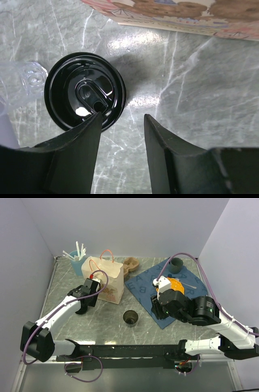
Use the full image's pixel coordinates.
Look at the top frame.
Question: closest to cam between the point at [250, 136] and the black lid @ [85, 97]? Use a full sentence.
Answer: Of the point at [250, 136] and the black lid @ [85, 97], the one in front from the camera's view is the black lid @ [85, 97].

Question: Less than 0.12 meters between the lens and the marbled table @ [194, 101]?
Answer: no

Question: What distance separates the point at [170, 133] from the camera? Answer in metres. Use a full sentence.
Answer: In camera coordinates, the point at [170, 133] has a depth of 0.096 meters.

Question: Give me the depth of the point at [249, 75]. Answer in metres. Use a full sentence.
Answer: The point at [249, 75] has a depth from the camera of 0.204 meters.

